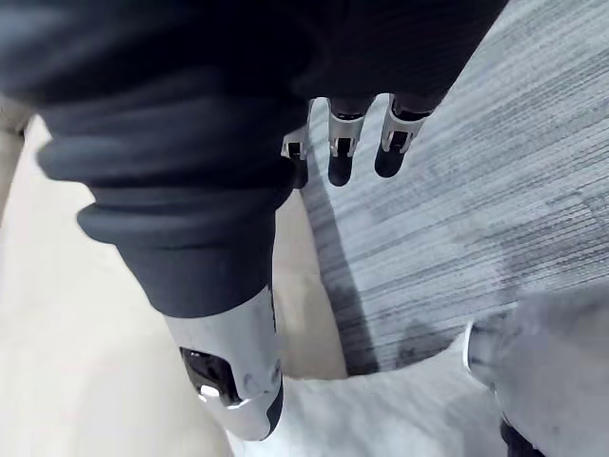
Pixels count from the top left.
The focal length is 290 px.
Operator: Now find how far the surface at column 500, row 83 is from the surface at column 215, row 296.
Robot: About 23.7 inches apart.
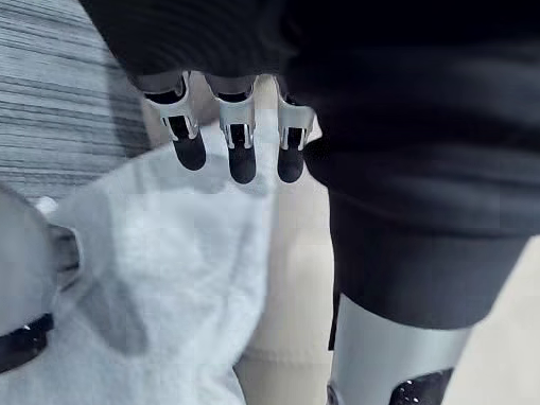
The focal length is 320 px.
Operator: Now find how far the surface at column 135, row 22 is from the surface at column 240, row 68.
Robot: About 1.0 inches apart.
